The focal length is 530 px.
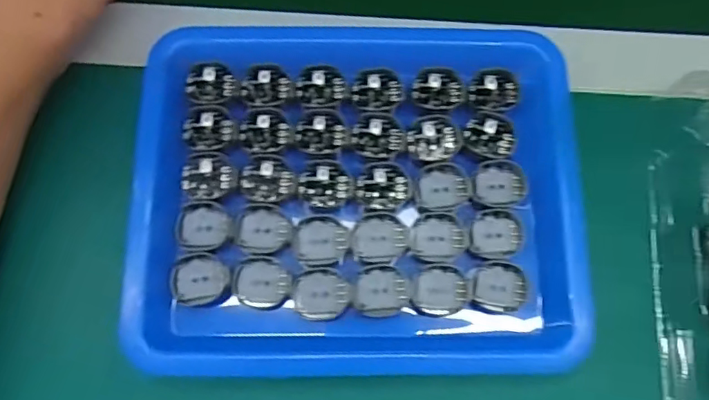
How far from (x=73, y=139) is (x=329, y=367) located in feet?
0.617

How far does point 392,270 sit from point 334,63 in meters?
0.115

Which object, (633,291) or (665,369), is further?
(633,291)

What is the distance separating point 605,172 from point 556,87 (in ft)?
0.222

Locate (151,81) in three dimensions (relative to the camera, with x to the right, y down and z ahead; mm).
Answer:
(-103, -60, 272)

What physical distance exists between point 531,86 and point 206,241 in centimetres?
18.7

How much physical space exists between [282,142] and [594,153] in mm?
183

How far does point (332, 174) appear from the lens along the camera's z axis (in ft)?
0.908

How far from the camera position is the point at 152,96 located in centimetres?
27.1

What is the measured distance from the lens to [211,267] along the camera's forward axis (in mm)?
265

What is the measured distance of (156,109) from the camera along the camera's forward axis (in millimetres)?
270

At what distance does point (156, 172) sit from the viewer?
10.39 inches

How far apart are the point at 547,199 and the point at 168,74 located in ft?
0.665

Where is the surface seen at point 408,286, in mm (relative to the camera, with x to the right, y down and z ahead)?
(27, 43, 265)

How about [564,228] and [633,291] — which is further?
[633,291]

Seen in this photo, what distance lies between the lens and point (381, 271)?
0.267 m

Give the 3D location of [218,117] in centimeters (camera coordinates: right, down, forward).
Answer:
(-7.2, -4.4, 28.3)

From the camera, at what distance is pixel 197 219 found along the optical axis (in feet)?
0.891

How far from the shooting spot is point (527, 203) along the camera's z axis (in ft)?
0.894

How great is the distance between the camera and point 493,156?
0.280 metres
